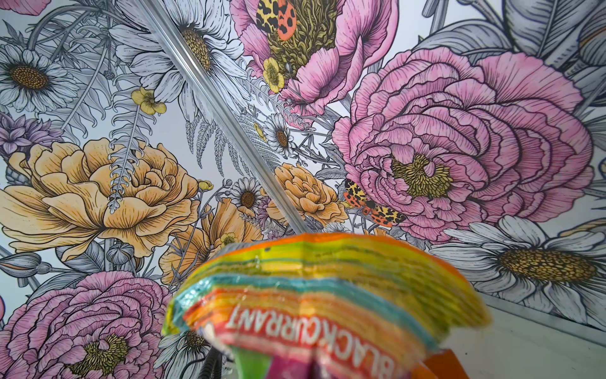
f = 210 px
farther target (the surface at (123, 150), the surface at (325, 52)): the surface at (123, 150)
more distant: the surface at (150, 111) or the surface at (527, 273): the surface at (150, 111)
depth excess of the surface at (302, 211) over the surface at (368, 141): 36.4 centimetres
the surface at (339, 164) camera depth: 47.9 centimetres
